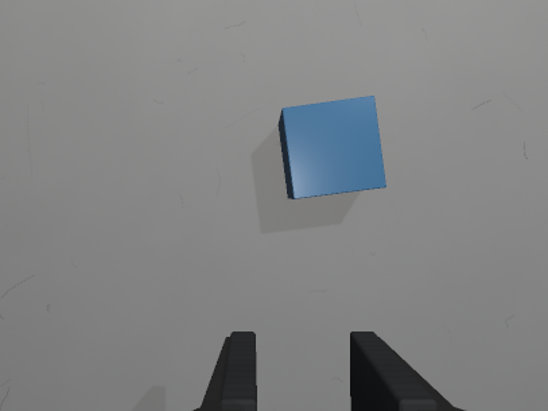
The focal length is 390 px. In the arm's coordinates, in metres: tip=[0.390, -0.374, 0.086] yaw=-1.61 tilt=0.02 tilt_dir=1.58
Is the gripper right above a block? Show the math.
Block: at (331, 147)
Going straight down, the gripper lands at: (280, 284)
Error right in the image ≈ 0.020 m
Error up in the image ≈ 0.068 m
Image right, in the arm's axes = (cos(yaw), sin(yaw)) = (cos(-1.61), sin(-1.61)) = (-0.039, -0.999)
Image up, in the arm's axes = (-sin(yaw), cos(yaw)) = (0.999, -0.039)
Move = error right × image right + error up × image up = 0.020 × (-0.039, -0.999) + 0.068 × (0.999, -0.039) = (0.067, -0.023) m
Target = tip + move = (0.390, -0.374) + (0.067, -0.023) = (0.457, -0.397) m
Distance to move = √(0.067² + (-0.023)²) = 0.071 m
Lined up (within 0.02 m)? 0.071 ≥ 0.02, so no
